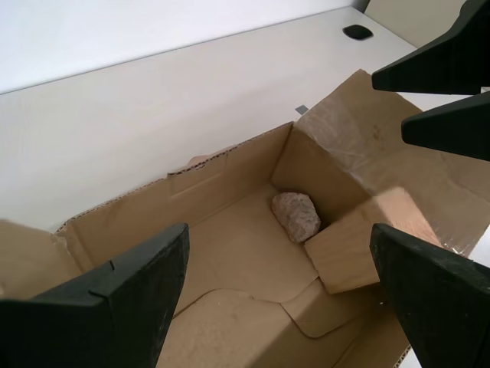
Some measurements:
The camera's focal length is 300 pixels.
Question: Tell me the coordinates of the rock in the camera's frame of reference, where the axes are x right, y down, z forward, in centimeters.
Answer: (4.5, 2.5, 32.8)

